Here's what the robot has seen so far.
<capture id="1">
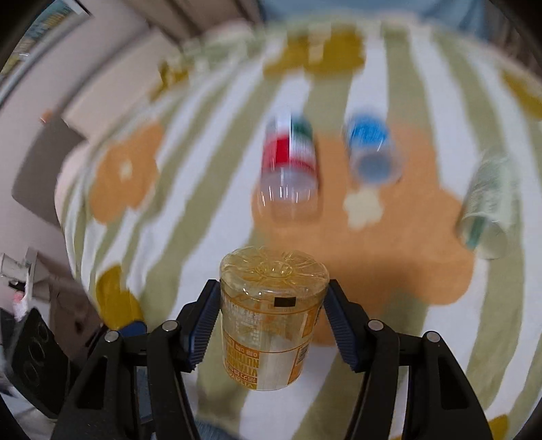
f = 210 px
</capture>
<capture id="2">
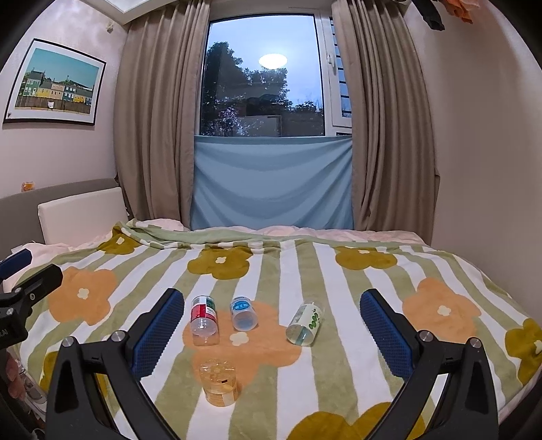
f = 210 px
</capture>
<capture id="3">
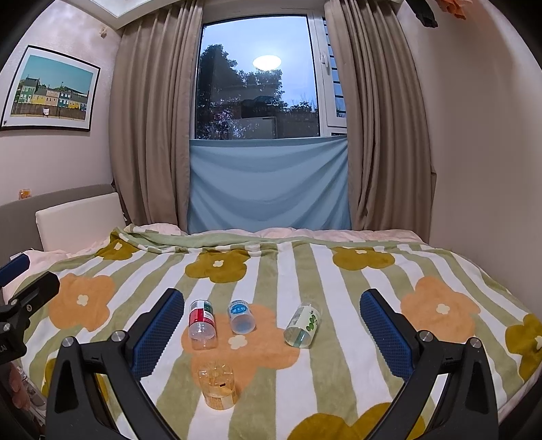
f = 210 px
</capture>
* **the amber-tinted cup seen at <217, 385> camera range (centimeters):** 23
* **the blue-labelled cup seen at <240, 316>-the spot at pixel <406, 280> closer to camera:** blue-labelled cup seen at <240, 316>
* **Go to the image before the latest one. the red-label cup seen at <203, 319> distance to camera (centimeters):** 41
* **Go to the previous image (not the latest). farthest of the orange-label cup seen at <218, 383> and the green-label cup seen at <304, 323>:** green-label cup
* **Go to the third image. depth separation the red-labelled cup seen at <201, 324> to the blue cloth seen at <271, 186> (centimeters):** 93
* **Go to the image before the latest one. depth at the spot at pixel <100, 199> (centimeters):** 93
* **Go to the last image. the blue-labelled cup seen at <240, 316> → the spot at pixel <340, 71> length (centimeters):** 137
